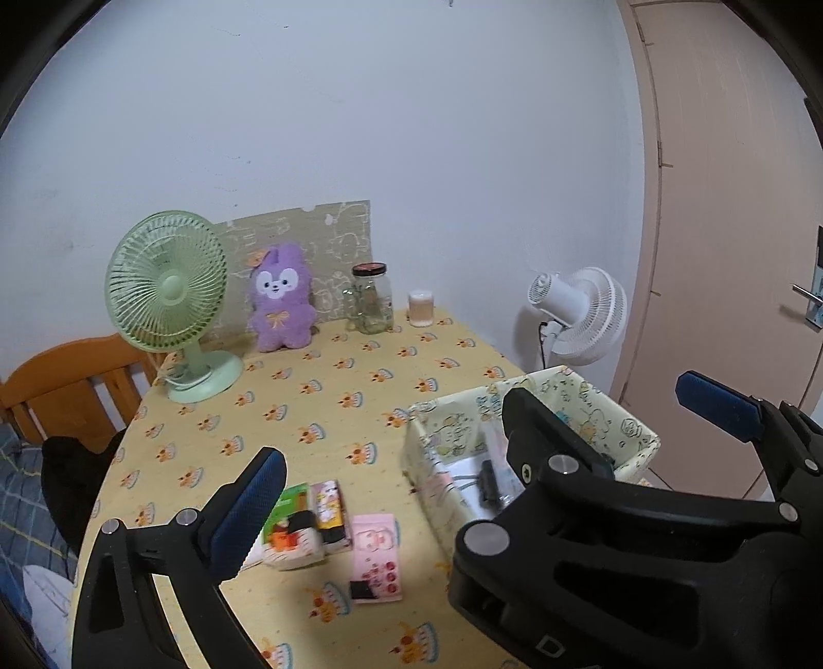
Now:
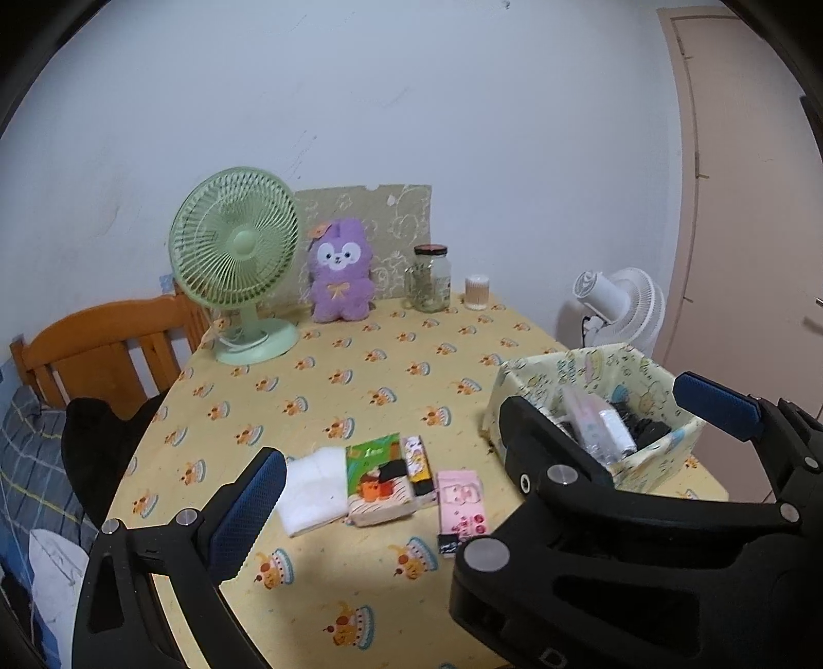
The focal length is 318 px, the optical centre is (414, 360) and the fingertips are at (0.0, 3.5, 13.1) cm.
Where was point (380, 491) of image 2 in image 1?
[288, 541]
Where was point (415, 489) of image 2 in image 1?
[325, 537]
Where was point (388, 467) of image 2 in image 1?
[295, 518]
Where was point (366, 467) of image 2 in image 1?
[276, 517]
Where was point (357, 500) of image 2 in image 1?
[269, 549]
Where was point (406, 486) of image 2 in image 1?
[311, 537]
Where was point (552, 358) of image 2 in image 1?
[470, 395]
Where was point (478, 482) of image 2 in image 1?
[393, 527]
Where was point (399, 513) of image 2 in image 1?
[309, 561]
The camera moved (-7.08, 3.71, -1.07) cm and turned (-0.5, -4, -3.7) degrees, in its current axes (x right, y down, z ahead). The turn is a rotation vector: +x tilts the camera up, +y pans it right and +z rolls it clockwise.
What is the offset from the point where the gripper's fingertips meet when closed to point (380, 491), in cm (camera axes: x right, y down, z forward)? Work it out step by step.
Same point in image 1: (288, 541)
Lens distortion: too large to triangulate
Depth by eye ≈ 23.3 cm
Right of the camera ≈ -2.7 cm
Down from the camera ≈ 10.3 cm
From the fingertips = (right, down, depth) - fingertips = (-2.7, 10.3, 23.3) - (0.0, 3.5, 13.1) = (-2.7, 6.8, 10.2) cm
If I closed now, would that point be between the fingertips? no
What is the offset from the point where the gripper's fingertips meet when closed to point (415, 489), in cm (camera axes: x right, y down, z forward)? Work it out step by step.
Same point in image 1: (325, 537)
Lens distortion: too large to triangulate
Depth by eye ≈ 25.9 cm
Right of the camera ≈ 0.1 cm
Down from the camera ≈ 11.2 cm
From the fingertips = (right, down, depth) - fingertips = (0.1, 11.2, 25.9) - (0.0, 3.5, 13.1) = (0.1, 7.7, 12.8) cm
If I closed now, would that point be between the fingertips? no
